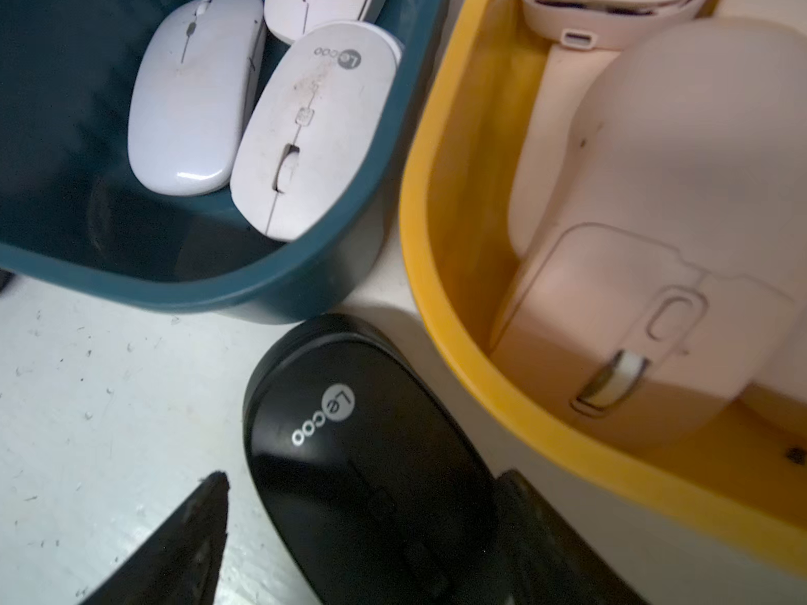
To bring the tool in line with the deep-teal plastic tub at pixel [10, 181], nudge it left.
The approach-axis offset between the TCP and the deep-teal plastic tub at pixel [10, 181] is 3.0 inches.
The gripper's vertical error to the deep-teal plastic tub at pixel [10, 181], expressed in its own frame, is 2.5 inches up.
